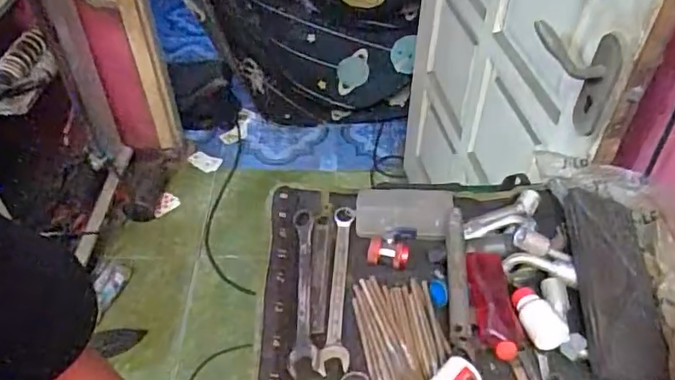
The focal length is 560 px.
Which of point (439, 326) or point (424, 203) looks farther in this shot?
point (424, 203)

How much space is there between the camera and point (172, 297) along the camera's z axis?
153.1 centimetres

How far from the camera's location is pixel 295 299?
2.117 feet

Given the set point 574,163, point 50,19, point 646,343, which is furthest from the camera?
point 50,19

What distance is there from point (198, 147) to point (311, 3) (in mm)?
601

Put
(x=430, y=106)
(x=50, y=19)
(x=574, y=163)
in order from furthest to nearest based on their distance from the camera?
1. (x=430, y=106)
2. (x=50, y=19)
3. (x=574, y=163)

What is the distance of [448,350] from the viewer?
0.596 m

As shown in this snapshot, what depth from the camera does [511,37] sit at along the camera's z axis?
986 mm

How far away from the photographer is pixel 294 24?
5.682ft

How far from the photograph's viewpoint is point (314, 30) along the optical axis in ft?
5.684

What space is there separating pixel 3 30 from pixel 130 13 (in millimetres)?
339

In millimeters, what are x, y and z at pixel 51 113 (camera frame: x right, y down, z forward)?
(-689, -185, 1374)

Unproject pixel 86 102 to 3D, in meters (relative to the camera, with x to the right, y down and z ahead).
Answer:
(-0.658, -0.231, 1.495)

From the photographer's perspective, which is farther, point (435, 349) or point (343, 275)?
point (343, 275)

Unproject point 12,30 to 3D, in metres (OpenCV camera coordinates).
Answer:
(-0.712, -0.350, 1.250)

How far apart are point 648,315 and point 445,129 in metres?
0.958

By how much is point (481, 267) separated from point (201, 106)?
1.430 metres

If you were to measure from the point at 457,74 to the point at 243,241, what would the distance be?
2.471 ft

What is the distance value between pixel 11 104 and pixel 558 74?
1.157 metres

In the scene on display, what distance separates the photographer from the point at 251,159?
1889 millimetres

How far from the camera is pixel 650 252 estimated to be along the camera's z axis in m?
0.686

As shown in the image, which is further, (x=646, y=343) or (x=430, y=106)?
(x=430, y=106)

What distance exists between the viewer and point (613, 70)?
0.685 meters
